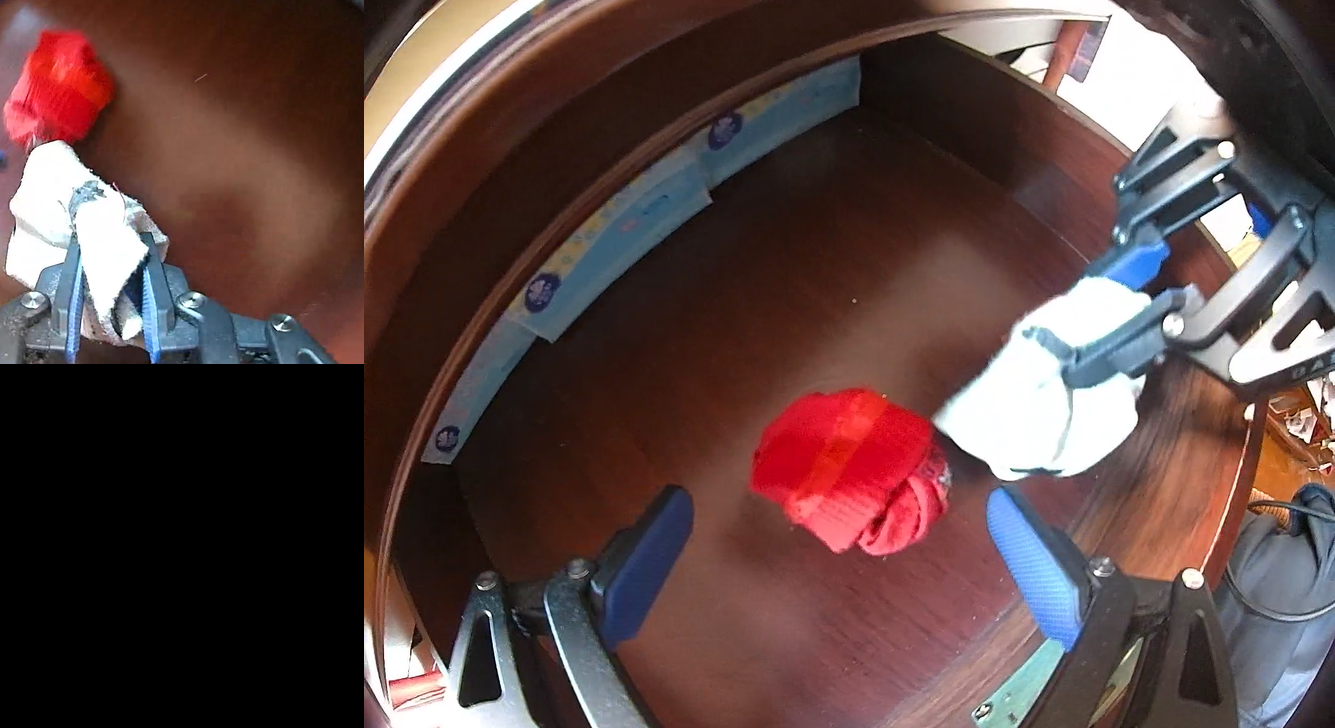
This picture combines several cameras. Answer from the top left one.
Looking through the camera, the spot at pixel [63, 208] is about 109 millimeters away.
Seen from the camera, the spot at pixel [168, 287] lies at a depth of 88 millimeters.
Straight-line distance, the spot at pixel [168, 287] to the spot at pixel [72, 281]: 29 millimeters.
The straight-line distance between the spot at pixel [52, 249] and the spot at pixel [148, 288] is 46 millimeters.
Looking at the spot at pixel [72, 281] and the spot at pixel [52, 249], the one further back is the spot at pixel [52, 249].
The spot at pixel [148, 288] has a depth from the camera of 89 millimeters.
The spot at pixel [166, 277] has a depth from the camera of 95 millimeters.
The range from the camera to the spot at pixel [103, 250] is 96 millimeters.
